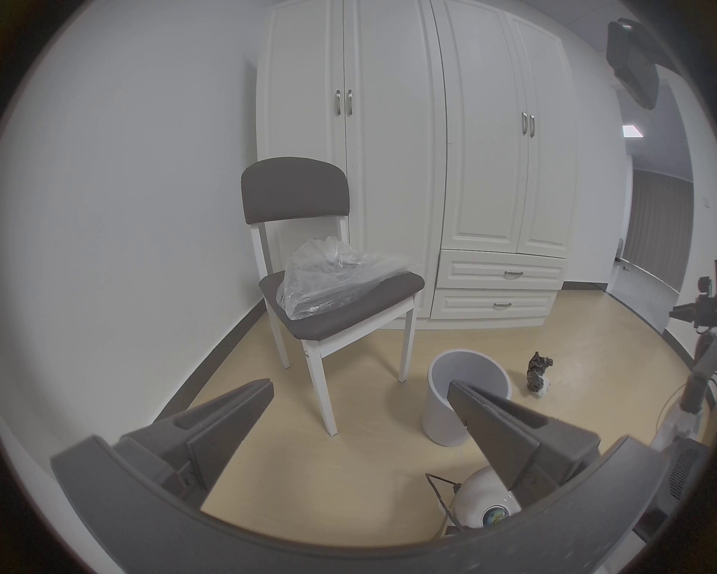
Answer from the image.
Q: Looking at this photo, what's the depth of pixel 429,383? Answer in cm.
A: ~43.8 centimeters
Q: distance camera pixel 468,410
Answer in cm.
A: ~7.2 centimeters
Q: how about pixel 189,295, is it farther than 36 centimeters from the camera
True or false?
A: true
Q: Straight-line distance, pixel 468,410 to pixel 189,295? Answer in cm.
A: ~91.7 centimeters
